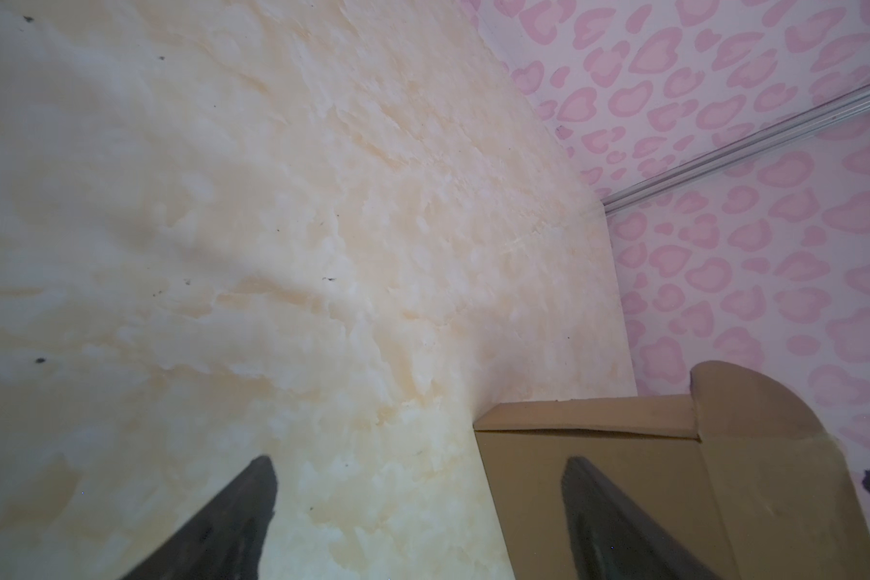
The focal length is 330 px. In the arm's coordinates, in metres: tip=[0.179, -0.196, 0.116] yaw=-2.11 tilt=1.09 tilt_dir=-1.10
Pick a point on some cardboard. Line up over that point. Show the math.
Cardboard: pixel (727, 462)
Where the gripper would land: (266, 454)
Error right in the image ≈ 0.164 m
Error up in the image ≈ -0.003 m
Image right, in the arm's axes = (cos(yaw), sin(yaw)) = (cos(-2.11), sin(-2.11)) = (-0.513, -0.858)
Image up, in the arm's axes = (-sin(yaw), cos(yaw)) = (0.858, -0.513)
Move = error right * image right + error up * image up = 0.164 * (-0.513, -0.858) + (-0.003) * (0.858, -0.513) = (-0.087, -0.139) m
New position = tip + move = (0.179, -0.196) + (-0.087, -0.139) = (0.092, -0.335) m
Length of the move = sqrt((-0.087)^2 + (-0.139)^2) = 0.164 m
Lined up before moving (within 0.02 m)? 0.164 >= 0.02, so no
